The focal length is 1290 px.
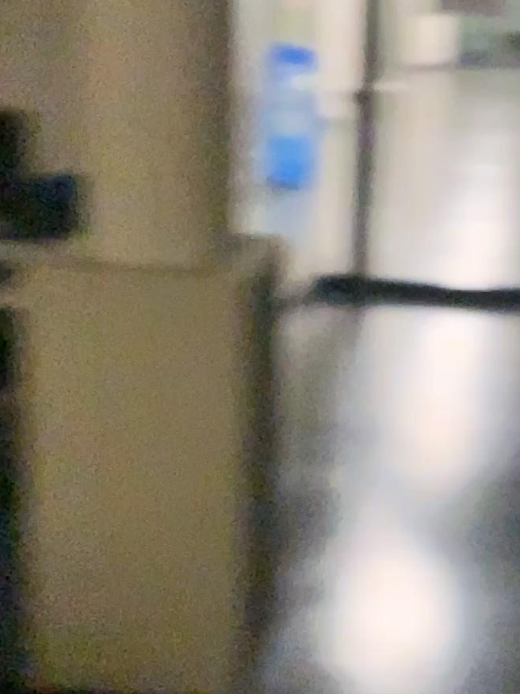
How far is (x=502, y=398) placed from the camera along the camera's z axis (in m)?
4.84

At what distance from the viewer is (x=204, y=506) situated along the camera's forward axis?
2.81 m

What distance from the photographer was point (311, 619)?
10.3 feet

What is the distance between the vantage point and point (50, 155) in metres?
2.64

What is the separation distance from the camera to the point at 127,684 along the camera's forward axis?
294 cm

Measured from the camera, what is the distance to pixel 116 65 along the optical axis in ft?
8.61

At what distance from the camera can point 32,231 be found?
8.77ft

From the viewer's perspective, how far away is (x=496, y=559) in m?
3.53

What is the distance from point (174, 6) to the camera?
2.62 m
